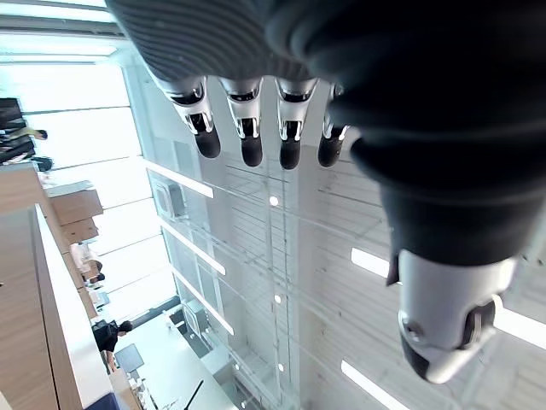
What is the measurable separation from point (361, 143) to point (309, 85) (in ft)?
0.232

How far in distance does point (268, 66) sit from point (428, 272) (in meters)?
0.068

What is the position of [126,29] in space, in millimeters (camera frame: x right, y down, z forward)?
(-37, -43, 62)

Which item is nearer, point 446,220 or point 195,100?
point 446,220

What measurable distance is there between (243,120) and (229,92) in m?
0.041

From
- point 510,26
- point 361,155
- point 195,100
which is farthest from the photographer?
point 195,100

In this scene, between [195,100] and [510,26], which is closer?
[510,26]

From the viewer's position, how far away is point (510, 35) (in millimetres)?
38

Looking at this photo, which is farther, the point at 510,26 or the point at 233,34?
the point at 233,34

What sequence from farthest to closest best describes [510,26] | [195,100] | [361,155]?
[195,100] > [361,155] > [510,26]

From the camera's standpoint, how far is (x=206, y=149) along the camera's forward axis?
0.562ft

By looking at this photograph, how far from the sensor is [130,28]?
0.201ft

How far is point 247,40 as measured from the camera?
0.063m

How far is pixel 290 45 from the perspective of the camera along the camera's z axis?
56 millimetres

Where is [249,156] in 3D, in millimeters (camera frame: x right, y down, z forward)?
(-23, -42, 197)

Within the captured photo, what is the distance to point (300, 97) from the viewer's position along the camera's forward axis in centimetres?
13.5

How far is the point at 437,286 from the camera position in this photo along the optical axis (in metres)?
0.061

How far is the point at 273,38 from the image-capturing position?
2.24 inches

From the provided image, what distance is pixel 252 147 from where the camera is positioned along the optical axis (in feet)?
0.601

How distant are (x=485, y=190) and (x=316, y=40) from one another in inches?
1.66

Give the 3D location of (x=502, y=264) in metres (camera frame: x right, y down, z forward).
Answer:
(0.047, 0.011, 0.055)

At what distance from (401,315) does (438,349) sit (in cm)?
1.1

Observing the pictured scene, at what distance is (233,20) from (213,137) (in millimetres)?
111
